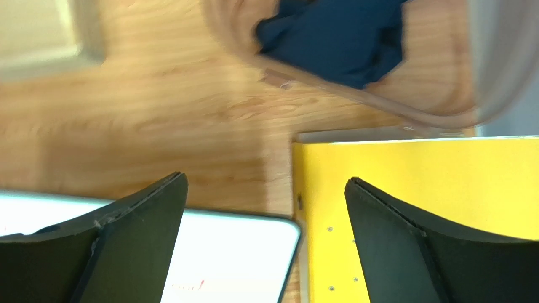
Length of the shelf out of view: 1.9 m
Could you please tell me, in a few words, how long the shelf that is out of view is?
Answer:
1.9 m
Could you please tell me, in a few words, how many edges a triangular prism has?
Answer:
Nine edges
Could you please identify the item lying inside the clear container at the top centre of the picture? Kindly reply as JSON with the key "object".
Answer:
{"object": "dark blue cloth"}
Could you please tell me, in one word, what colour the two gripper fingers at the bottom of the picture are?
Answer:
Black
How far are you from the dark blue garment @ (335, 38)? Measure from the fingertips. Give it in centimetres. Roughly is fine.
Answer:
22 cm
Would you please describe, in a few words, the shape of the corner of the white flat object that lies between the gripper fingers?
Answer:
A rounded corner
